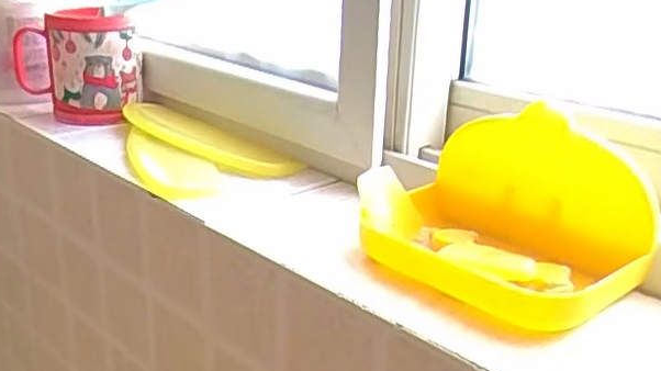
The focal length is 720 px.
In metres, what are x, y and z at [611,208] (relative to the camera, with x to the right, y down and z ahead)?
(0.147, 0.012, 0.379)

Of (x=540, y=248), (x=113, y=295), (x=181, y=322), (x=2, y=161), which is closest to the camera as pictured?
(x=540, y=248)

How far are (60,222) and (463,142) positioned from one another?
1.250ft

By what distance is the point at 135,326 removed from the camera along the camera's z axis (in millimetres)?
562

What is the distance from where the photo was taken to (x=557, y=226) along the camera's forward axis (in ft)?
1.313

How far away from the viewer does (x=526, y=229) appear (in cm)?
40.8

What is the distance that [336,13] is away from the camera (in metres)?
0.745

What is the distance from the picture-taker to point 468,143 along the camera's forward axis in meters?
0.439

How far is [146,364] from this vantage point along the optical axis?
55.4 cm

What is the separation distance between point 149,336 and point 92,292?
0.096 metres

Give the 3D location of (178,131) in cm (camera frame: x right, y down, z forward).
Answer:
(-12.5, -4.5, 59.5)

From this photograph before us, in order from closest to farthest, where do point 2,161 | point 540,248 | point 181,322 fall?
point 540,248, point 181,322, point 2,161

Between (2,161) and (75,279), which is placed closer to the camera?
(75,279)

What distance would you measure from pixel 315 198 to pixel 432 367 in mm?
208

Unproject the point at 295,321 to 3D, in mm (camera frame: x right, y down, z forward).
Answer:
(-19, 75, 398)

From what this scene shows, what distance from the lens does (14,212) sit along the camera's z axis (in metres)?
0.737

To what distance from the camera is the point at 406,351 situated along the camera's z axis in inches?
13.35

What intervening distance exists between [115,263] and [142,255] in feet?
0.147

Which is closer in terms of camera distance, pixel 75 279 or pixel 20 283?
pixel 75 279

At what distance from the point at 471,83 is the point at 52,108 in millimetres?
413

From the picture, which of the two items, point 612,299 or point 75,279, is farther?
point 75,279

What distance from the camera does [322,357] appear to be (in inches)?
15.39

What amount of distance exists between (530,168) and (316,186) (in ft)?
0.549
